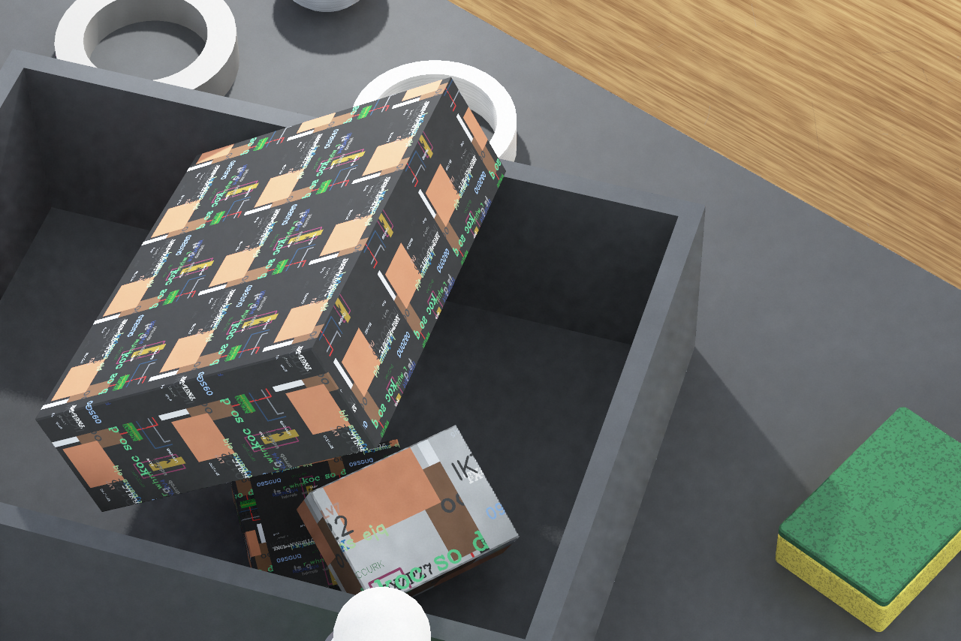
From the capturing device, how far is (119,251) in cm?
160.9

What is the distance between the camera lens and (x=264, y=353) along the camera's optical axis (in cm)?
129.8

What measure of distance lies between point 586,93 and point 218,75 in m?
0.22

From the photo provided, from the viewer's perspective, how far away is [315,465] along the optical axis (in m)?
1.48

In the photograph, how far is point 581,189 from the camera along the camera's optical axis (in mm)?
1478

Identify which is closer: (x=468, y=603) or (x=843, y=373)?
(x=468, y=603)

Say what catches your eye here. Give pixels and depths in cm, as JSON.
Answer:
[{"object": "box", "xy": [277, 301], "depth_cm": 133.5}]

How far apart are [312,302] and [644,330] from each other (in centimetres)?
19.2

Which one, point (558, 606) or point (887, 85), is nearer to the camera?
point (558, 606)

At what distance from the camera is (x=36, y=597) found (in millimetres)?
1390

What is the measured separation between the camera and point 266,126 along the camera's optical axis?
4.968 ft

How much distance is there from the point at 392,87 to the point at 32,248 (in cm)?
23.5

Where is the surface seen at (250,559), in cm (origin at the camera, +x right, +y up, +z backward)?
(-12.1, -12.5, -145.2)

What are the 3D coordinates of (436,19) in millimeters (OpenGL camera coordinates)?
(-27, 188, -1731)

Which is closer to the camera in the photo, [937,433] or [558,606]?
[558,606]

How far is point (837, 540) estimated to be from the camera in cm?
144.0

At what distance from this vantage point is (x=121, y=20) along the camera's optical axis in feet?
5.66

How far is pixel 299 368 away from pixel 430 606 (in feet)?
0.70
